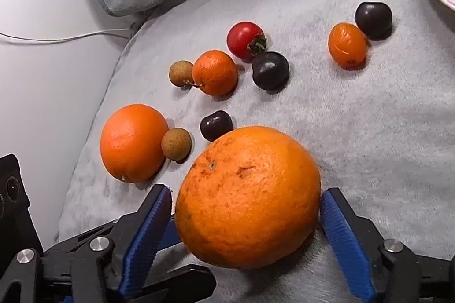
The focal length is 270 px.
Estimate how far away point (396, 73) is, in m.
0.14
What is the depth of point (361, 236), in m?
0.08
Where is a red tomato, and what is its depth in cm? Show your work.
Pixel: (246, 41)
Edges: (229, 50), (262, 30)
Size in pixels = √((262 − 229)² + (50 − 30)²) = 39 px
Real size ≈ 3.1 cm
Depth = focal length × real size / size in pixels = 270 × 3.1 / 39 = 21.5 cm
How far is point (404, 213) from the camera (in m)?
0.10
